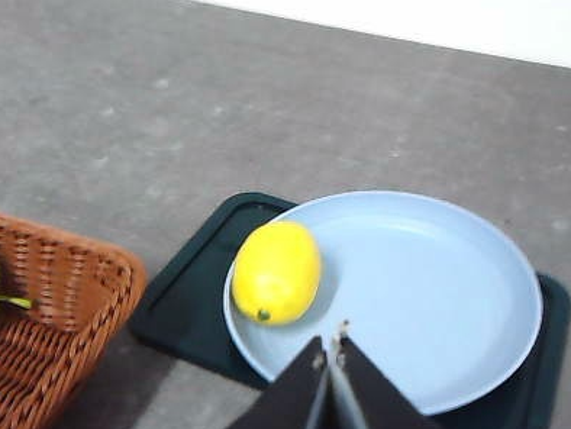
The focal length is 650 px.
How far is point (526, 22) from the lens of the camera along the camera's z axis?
693 mm

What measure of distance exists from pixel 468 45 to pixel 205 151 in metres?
0.343

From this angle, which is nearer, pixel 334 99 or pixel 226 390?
pixel 226 390

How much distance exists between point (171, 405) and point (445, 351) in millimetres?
167

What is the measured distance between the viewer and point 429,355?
0.394 meters

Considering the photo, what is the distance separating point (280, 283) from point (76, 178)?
0.255 m

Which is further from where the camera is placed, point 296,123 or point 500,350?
point 296,123

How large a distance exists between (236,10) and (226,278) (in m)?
0.475

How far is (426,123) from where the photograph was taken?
0.619 meters

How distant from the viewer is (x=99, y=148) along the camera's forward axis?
597mm

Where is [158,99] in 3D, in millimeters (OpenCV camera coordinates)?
(-125, -114, 663)

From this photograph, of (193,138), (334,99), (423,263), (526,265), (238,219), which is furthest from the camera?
(334,99)

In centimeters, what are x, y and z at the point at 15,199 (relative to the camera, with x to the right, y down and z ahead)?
(-21.6, -1.2, 54.3)

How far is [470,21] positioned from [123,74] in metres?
0.380

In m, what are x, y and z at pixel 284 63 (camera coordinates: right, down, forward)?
(0.000, -0.166, 0.720)

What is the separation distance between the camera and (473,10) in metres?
0.710

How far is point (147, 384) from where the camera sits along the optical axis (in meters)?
0.399

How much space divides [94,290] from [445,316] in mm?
219

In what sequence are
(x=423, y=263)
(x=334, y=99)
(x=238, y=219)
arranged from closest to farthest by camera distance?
(x=423, y=263)
(x=238, y=219)
(x=334, y=99)

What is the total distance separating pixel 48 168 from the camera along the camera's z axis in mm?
575

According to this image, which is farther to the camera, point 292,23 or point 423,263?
point 292,23

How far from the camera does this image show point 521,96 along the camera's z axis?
0.655m

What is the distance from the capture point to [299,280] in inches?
15.44
